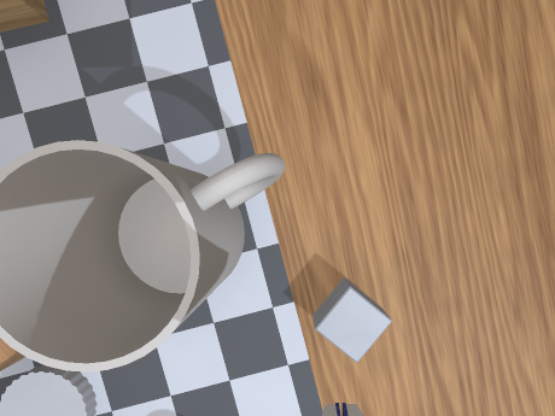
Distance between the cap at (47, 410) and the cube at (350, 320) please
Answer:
18.7 centimetres
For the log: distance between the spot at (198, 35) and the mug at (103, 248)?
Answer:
13.6 centimetres
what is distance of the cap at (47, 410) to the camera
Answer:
24.9 centimetres
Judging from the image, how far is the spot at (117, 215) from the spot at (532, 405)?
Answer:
28.5 centimetres
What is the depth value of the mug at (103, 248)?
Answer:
23.3 centimetres
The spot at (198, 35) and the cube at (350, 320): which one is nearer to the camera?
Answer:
the cube at (350, 320)
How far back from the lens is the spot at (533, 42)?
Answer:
24.4 centimetres
